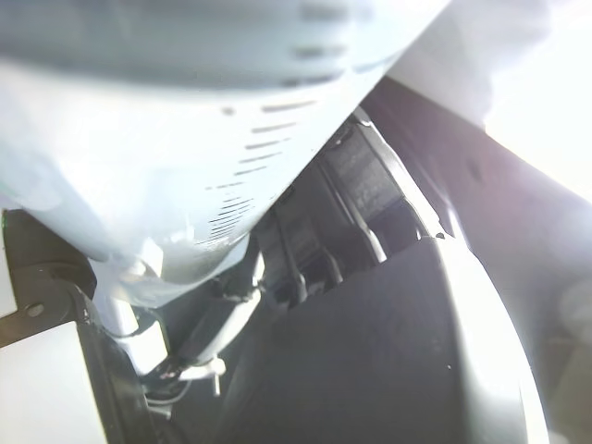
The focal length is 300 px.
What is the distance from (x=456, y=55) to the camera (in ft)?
1.279

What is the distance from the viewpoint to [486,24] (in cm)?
34.4

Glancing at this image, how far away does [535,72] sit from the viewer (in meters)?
0.358

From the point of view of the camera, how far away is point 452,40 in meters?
0.376

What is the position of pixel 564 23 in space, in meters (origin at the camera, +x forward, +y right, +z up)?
(0.311, 0.261, 0.224)

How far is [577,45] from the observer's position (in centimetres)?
31.8

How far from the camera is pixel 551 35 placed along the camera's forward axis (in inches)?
12.77

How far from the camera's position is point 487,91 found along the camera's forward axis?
40.6 centimetres

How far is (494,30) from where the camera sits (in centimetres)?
34.6

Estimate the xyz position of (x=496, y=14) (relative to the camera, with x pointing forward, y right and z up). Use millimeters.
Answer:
(333, 200, 247)

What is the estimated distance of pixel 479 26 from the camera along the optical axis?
0.349 meters
